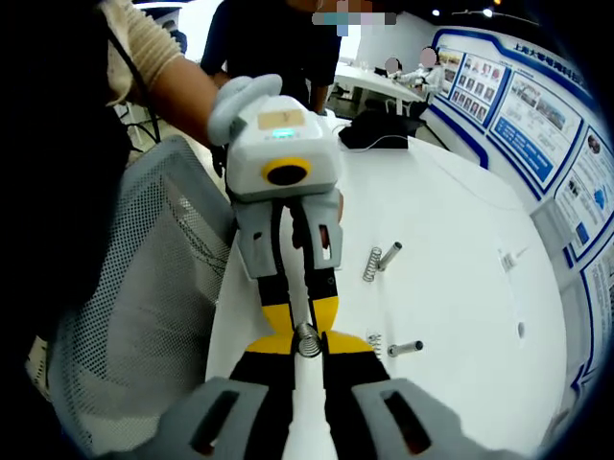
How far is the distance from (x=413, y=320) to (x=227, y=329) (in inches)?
9.44

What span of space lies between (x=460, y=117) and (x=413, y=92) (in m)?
1.24

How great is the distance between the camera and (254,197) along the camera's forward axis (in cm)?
14.0

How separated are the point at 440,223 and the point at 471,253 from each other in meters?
0.10

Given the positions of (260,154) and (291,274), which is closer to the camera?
(260,154)

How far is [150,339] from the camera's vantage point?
0.451 ft

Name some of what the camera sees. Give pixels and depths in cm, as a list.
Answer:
- spring (307, 340): 11.7 cm

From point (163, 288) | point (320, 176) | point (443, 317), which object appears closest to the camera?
point (320, 176)

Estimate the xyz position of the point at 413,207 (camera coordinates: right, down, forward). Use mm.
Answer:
(207, -60, 369)

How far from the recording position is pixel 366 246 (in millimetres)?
297

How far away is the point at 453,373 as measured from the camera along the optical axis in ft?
0.61

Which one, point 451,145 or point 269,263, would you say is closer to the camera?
point 269,263

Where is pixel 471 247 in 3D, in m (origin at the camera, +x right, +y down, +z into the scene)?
(0.344, 0.022, 0.331)

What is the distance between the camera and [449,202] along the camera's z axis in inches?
16.00

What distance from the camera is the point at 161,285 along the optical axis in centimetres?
17.4

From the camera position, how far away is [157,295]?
164mm

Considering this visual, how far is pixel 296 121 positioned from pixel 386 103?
7.506 feet

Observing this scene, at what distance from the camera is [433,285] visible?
270 millimetres
